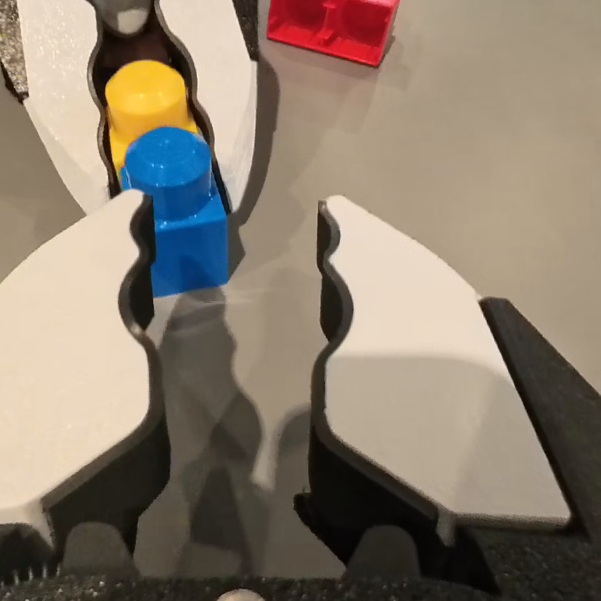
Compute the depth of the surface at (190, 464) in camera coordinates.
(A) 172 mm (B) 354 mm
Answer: A
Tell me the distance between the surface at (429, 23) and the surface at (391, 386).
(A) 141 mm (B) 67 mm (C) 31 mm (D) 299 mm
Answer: D
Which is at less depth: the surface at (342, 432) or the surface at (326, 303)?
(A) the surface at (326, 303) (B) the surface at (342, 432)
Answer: B
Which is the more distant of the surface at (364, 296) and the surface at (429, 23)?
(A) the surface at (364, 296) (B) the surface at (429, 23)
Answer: B
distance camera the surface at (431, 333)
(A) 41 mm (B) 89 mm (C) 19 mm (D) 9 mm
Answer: B
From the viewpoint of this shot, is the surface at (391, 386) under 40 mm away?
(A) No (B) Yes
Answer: A
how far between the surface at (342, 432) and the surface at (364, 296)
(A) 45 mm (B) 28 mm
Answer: B
